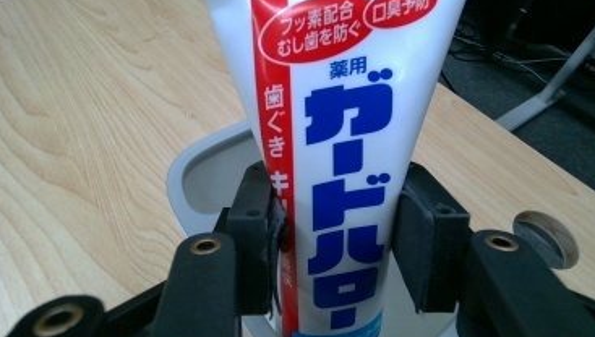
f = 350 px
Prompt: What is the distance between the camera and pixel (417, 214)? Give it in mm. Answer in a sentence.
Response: Pixel (417, 214) is at a depth of 77 mm.

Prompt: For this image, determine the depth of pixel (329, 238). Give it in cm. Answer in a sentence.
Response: Pixel (329, 238) sits 8.4 cm from the camera.

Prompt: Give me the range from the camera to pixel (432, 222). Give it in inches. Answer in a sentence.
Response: Relative to the camera, pixel (432, 222) sits at a depth of 2.8 in.

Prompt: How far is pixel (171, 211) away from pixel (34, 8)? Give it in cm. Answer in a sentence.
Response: The real-world distance between pixel (171, 211) and pixel (34, 8) is approximately 31.7 cm.

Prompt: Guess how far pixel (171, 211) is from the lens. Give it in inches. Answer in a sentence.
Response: Pixel (171, 211) appears at a camera distance of 10.0 in.

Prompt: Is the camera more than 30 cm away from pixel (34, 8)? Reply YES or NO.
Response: YES.

